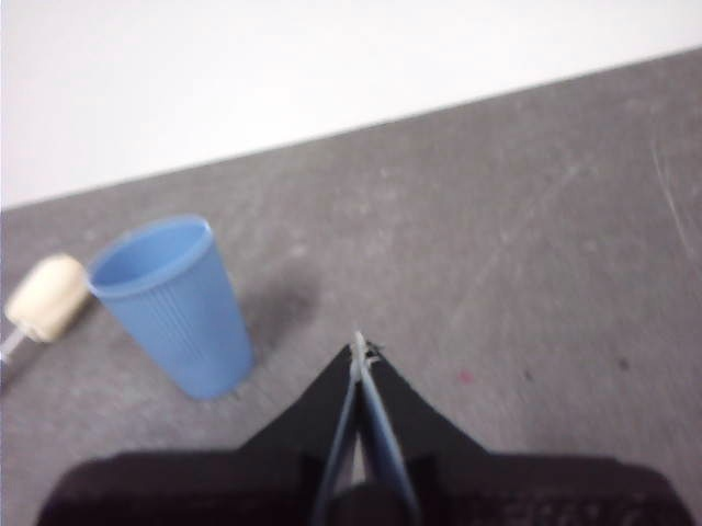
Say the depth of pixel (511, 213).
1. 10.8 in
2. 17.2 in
2
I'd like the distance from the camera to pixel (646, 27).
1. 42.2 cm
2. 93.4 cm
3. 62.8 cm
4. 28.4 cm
3
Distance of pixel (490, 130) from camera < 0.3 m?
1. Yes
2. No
2
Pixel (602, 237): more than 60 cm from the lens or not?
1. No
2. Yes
1
